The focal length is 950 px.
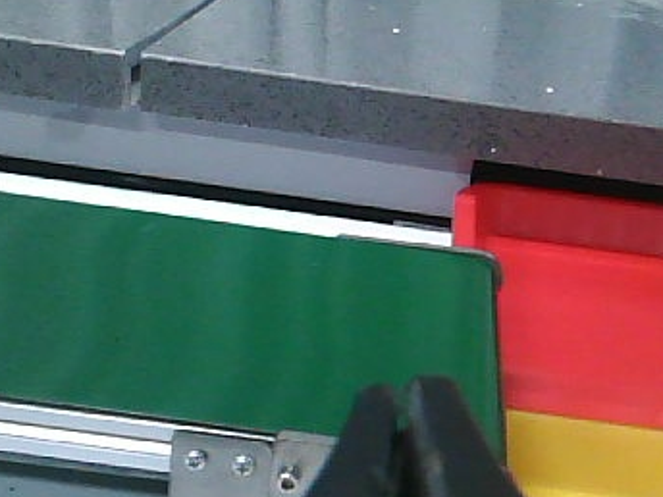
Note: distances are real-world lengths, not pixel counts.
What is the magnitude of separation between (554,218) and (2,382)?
0.385 m

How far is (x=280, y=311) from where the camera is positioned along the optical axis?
0.385 meters

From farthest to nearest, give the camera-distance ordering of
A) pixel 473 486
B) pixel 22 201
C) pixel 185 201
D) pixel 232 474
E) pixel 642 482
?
1. pixel 185 201
2. pixel 22 201
3. pixel 642 482
4. pixel 232 474
5. pixel 473 486

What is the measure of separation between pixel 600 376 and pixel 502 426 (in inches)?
6.73

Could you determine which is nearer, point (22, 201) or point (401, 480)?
point (401, 480)

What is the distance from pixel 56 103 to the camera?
63.3 centimetres

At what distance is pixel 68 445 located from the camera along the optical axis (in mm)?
324

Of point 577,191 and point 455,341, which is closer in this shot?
point 455,341

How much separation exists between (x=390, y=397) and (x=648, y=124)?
512 mm

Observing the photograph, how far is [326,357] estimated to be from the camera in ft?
1.175

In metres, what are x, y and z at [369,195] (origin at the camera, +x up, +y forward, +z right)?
(0.036, 0.638, 0.025)

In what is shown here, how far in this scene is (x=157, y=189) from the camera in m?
0.659

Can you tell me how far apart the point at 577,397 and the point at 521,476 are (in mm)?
73

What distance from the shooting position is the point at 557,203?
0.607 m

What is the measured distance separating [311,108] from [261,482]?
12.92 inches

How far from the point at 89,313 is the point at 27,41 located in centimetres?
30.0

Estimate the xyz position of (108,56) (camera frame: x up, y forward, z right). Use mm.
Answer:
(121, 606, -140)

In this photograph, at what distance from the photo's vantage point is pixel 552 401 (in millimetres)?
408

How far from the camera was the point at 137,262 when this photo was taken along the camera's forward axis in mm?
411

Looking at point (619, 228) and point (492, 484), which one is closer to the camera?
point (492, 484)

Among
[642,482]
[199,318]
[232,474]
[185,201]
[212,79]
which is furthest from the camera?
[185,201]

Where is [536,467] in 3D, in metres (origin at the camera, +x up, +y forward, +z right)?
(-0.093, 0.405, 0.088)

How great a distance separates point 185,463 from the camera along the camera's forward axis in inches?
12.59
